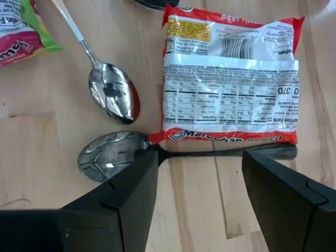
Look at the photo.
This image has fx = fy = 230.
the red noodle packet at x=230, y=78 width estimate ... 0.117 meters
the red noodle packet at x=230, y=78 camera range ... 0.188 meters
